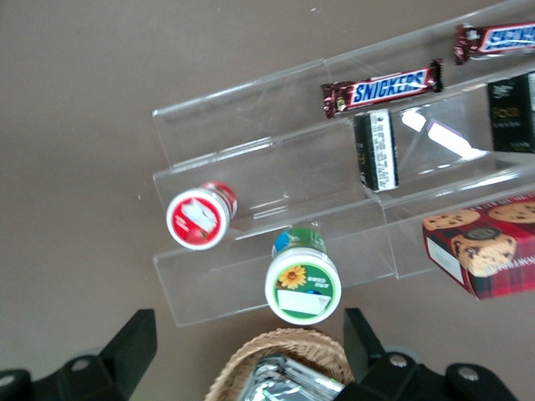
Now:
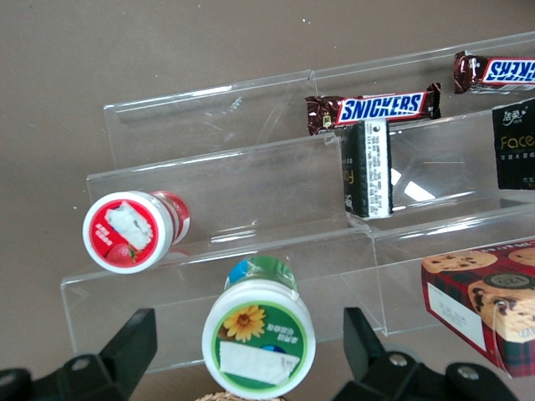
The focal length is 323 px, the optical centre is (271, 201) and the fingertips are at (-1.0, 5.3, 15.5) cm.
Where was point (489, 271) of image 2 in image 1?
[469, 227]
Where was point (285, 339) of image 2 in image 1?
[320, 285]
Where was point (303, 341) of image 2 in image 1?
[332, 286]
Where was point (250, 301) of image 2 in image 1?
[294, 263]
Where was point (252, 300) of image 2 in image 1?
[296, 262]
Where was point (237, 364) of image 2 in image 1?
[290, 303]
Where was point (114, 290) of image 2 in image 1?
[193, 261]
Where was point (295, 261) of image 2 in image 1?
[323, 228]
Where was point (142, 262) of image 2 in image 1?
[211, 240]
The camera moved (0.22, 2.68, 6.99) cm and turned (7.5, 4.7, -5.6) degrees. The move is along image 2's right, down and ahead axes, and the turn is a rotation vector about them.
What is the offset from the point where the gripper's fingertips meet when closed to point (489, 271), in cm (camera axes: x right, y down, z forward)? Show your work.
In image 1: (469, 227)
Lens distortion: small
Corrected for the turn = (469, 227) rotated by (-7.5, -4.7, 5.6) degrees = (433, 286)
Shift in x = 433 − 489 = -56 px
Pixels from centre = 433 − 271 = 162 px
Depth = (focal length × move right − pixels from centre × move ahead) / shift = (323 × 0.22 − 162 × 6.99) / (-56) = (71.06 − 1132.38) / (-56) = -1061.32 / (-56) = 19.0 cm
Right of the camera ≈ 13.0 cm
Down from the camera ≈ 4.2 cm
Offset = (right, down, depth) − fingertips = (13.0, 4.2, 19.0) − (-1.0, 5.3, 15.5) = (14.0, -1.1, 3.5) cm
Between the fingers? no
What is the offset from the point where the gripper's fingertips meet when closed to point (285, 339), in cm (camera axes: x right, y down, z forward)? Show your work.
In image 1: (320, 285)
Lens distortion: small
Corrected for the turn = (320, 285) rotated by (-7.5, -4.7, 5.6) degrees = (284, 334)
Shift in y = 334 − 339 = -5 px, too small to triangulate
Depth ≈ 15.0 cm
Right of the camera = (x − centre x) × depth / focal length = (285 − 271) × 15.0 / 323 = 0.7 cm
Down from the camera = (y − centre y) × depth / focal length = (339 − 201) × 15.0 / 323 = 6.4 cm
Offset = (right, down, depth) − fingertips = (0.7, 6.4, 15.0) − (-1.0, 5.3, 15.5) = (1.7, 1.1, -0.5) cm
Between the fingers? maybe
